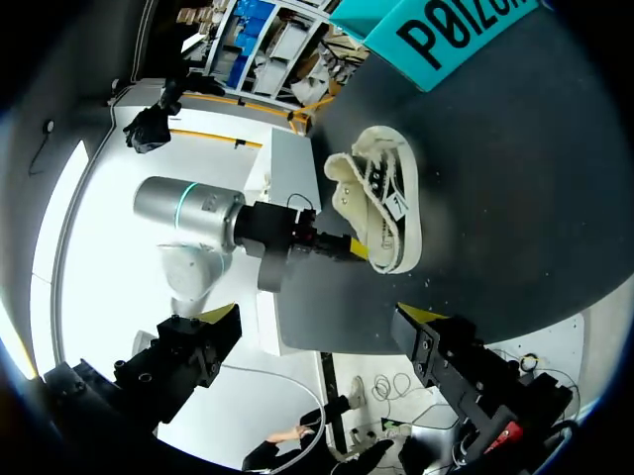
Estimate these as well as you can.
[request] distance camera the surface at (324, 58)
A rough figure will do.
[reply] 145 cm.
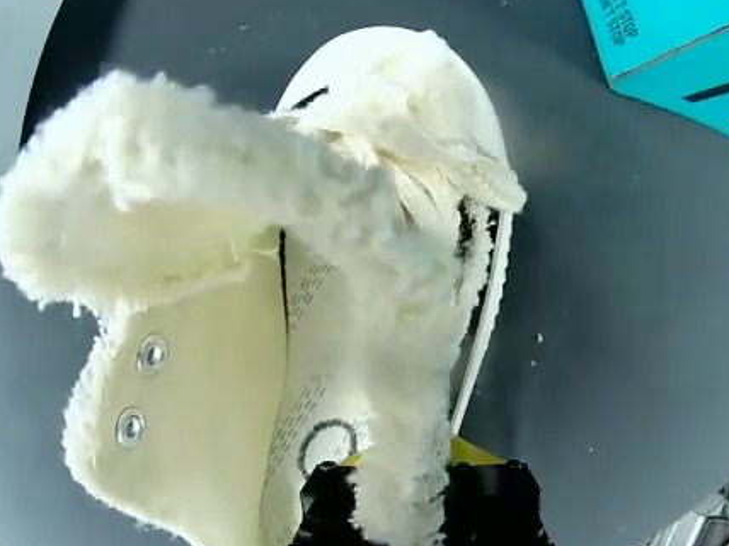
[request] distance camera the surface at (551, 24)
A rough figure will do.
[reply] 16 cm.
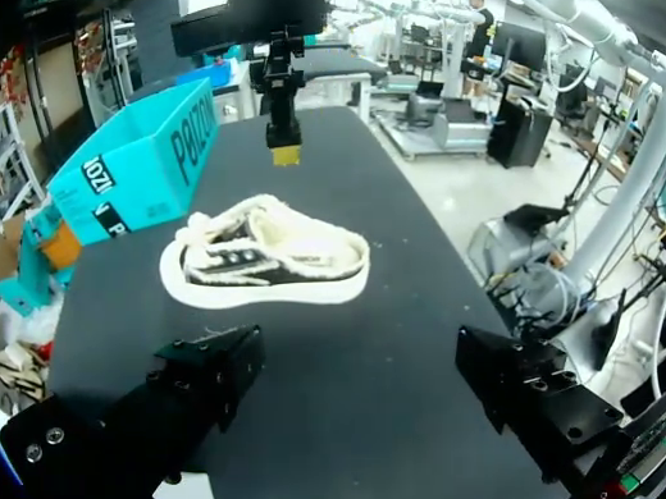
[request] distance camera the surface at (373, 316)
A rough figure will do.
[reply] 29 cm.
